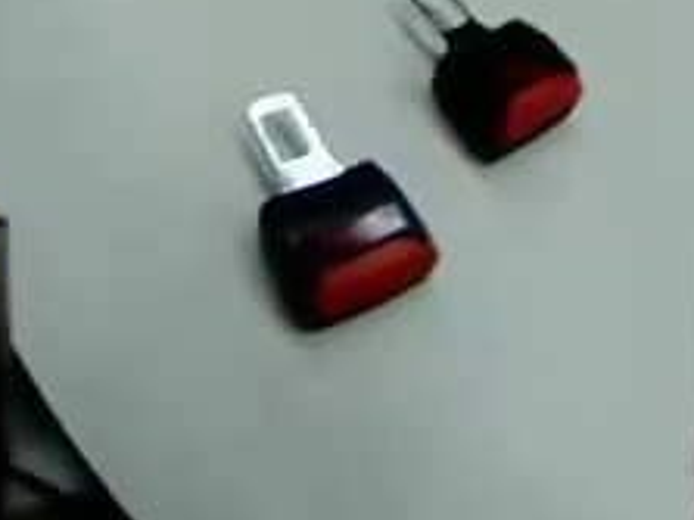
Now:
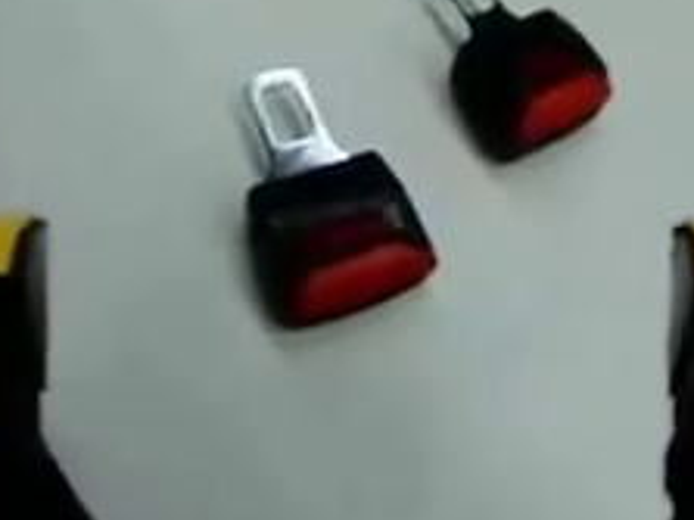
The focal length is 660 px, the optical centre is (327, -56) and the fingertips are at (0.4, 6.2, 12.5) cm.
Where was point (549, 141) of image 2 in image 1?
[529, 139]
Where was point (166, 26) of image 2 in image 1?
[163, 65]
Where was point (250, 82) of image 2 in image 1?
[249, 110]
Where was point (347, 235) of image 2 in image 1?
[355, 239]
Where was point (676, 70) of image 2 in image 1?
[644, 68]
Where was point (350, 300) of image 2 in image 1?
[363, 299]
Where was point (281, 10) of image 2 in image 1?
[266, 43]
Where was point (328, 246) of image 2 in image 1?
[339, 251]
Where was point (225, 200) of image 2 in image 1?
[238, 218]
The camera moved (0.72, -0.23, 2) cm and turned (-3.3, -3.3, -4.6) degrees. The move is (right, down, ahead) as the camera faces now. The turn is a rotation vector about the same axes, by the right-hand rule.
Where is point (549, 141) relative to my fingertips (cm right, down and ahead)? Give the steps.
Match in image 1: (529, 139)
Lens distortion: noticeable, but triangulation still works here
Corrected for the turn = (529, 139) rotated by (3.3, 3.3, 4.6) degrees = (553, 119)
Shift in y = 119 − 141 = -22 px
Pixels from centre = 119 − (-56) = 175 px
Depth = (focal length × move down − pixels from centre × move ahead) / shift = (660 × (-0.23) − 175 × 2) / (-22) = (-151.8 − 350) / (-22) = -501.8 / (-22) = 22.8 cm
Right of the camera ≈ 8.2 cm
Down from the camera ≈ 7.4 cm
From the fingertips = (right, down, depth) − fingertips = (8.2, 7.4, 22.8) − (0.4, 6.2, 12.5) = (7.8, 1.2, 10.3) cm
Would closing now pinch that exact spot? no
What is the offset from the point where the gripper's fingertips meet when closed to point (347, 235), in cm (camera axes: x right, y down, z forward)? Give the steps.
Match in image 1: (355, 239)
Lens distortion: too large to triangulate
Depth by eye ≈ 18.3 cm
Right of the camera ≈ 0.6 cm
Down from the camera ≈ 8.7 cm
From the fingertips = (right, down, depth) − fingertips = (0.6, 8.7, 18.3) − (0.4, 6.2, 12.5) = (0.2, 2.5, 5.8) cm
Would closing now pinch that exact spot? no
